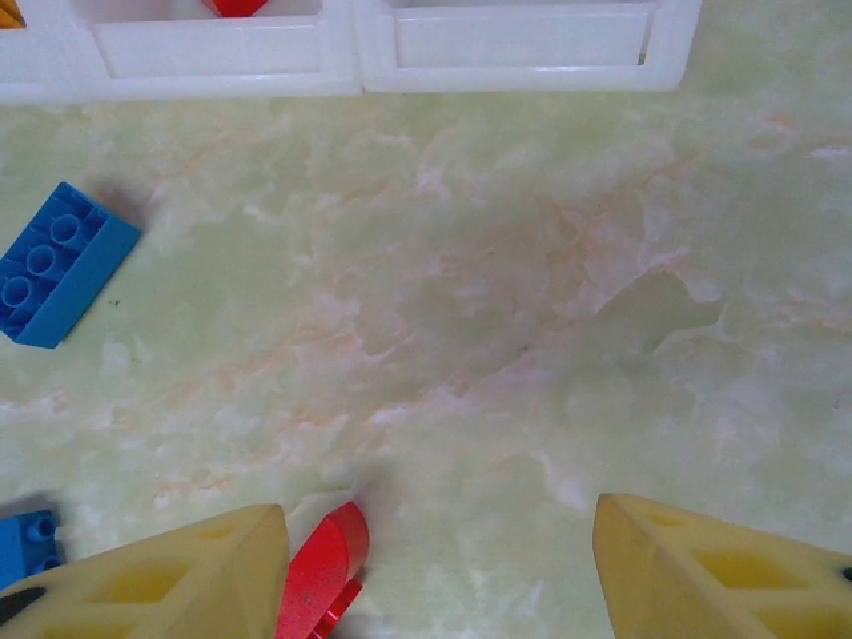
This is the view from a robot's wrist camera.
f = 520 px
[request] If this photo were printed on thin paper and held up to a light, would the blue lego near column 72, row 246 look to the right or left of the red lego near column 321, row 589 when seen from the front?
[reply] Left.
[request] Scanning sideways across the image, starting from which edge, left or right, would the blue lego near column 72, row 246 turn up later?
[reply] Right.
